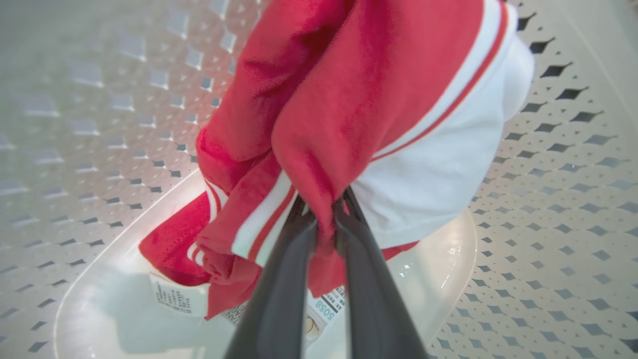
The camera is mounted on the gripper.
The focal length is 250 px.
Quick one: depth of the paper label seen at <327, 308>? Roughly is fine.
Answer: 17 centimetres
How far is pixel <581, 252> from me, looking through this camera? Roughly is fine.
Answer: 13 centimetres
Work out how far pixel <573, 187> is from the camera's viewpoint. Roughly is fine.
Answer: 12 centimetres
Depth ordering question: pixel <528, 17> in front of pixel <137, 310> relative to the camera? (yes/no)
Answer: yes
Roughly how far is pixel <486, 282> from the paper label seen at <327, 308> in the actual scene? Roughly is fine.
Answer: 12 centimetres
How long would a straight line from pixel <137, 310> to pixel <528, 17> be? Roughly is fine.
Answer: 24 centimetres
